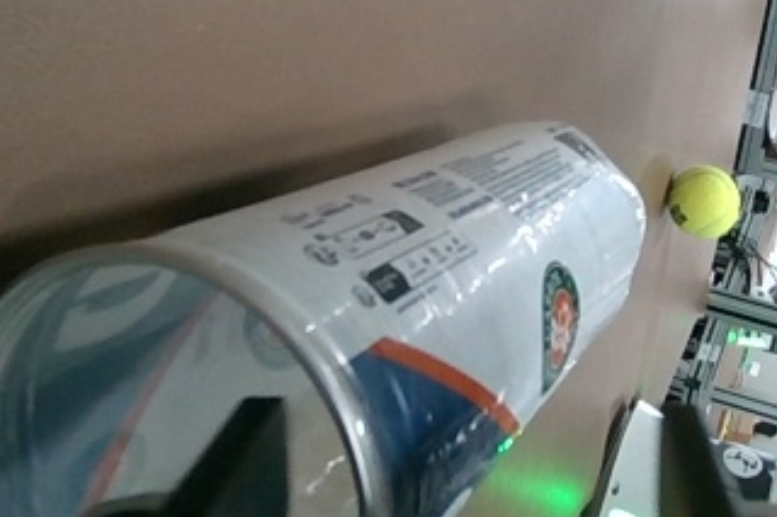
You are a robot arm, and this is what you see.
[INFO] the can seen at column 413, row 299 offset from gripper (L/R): 1.0 cm to the left
